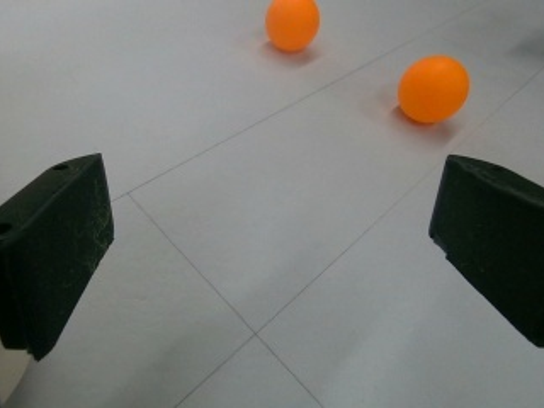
Operator: From the camera, how far is the point at column 245, row 119? Roughly is fine. Write numbers in words.
Robot: Two hundred twenty-six millimetres
Operator: What is the depth separation between the point at column 504, row 153 and the point at column 529, row 56, the farther of the two? Roughly is fine. Write numbers in words.
Robot: Ninety-five millimetres
Operator: is the point at column 408, row 233 nearer to camera compared to the point at column 451, row 390
Yes or no?
Robot: No
Operator: depth of the point at column 87, row 26
Roughly is fine. Write numbers in words.
Robot: Two hundred seventy-three millimetres
Operator: How far is the point at column 451, row 390 to the point at column 245, row 119? Roughly is fine. Write numbers in words.
Robot: One hundred sixty-nine millimetres
Operator: depth from camera for the point at column 191, row 53
Roughly is fine. Write numbers in words.
Robot: Two hundred sixty-six millimetres
Operator: What is the distance between the point at column 191, row 53 and the point at column 529, row 56, measured point to point? Roughly is fine. Write numbers in words.
Robot: Two hundred ninety-one millimetres
